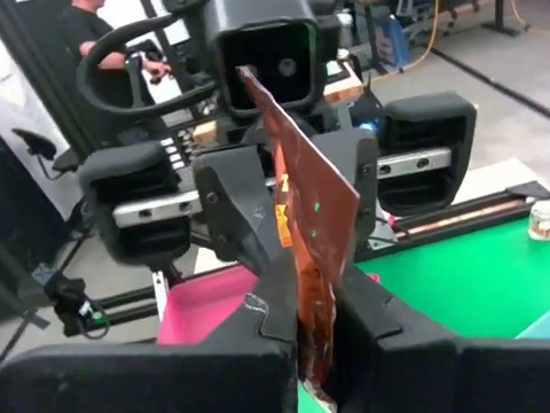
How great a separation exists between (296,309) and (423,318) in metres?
0.02

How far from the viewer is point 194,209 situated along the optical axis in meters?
0.18

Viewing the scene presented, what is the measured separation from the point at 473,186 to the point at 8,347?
8.456 ft

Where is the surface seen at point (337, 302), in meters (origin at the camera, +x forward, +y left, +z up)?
(0.078, -0.013, -0.020)

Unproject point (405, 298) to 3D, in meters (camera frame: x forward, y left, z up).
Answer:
(0.622, -0.218, -0.154)

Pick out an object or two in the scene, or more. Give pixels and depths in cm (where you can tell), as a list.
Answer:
- table (453, 278): 62.6 cm
- packet (308, 218)

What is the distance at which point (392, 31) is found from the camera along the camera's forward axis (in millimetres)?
4156

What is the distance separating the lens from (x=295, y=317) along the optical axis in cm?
6.8

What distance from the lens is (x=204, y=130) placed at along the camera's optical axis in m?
1.70

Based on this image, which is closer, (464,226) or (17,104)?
(464,226)

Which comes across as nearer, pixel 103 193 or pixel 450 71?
pixel 103 193

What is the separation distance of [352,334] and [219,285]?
2.201 ft

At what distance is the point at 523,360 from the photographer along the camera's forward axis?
3.5 centimetres

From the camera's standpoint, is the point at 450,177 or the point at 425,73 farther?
the point at 425,73

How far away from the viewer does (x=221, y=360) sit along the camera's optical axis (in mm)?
35

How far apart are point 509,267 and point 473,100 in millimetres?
2907

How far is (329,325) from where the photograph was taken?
79 mm

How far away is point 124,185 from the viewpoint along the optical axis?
0.18 meters
